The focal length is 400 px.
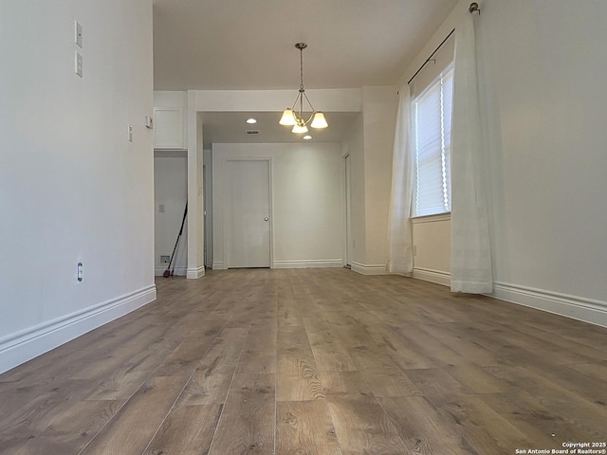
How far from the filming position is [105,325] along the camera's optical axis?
7.36ft

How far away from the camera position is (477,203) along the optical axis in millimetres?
2984

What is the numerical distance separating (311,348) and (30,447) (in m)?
1.03

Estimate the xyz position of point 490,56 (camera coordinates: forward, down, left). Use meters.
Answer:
(2.96, -1.28, -1.40)

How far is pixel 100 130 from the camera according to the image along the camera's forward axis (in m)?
2.29

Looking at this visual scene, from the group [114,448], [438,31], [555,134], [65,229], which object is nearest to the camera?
[114,448]

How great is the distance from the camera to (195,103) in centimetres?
531

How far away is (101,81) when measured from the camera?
7.66 feet

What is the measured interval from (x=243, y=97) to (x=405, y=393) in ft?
16.0

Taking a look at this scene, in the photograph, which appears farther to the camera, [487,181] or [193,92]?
[193,92]

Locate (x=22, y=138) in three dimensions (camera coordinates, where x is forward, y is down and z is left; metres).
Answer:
(1.55, -0.35, 1.10)

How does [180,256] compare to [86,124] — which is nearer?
[86,124]

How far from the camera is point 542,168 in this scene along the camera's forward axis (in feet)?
7.90

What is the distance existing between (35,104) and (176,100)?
394 cm

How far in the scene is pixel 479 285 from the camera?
116 inches

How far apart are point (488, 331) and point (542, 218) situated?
0.92m

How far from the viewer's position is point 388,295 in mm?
3316

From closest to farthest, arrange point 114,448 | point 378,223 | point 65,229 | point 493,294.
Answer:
point 114,448 < point 65,229 < point 493,294 < point 378,223

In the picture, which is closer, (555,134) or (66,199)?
(66,199)

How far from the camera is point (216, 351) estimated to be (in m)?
1.65

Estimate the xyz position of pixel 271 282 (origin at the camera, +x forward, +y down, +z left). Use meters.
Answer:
(4.66, 0.64, 0.37)

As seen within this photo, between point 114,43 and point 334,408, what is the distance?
8.49ft

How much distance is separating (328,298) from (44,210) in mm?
2097
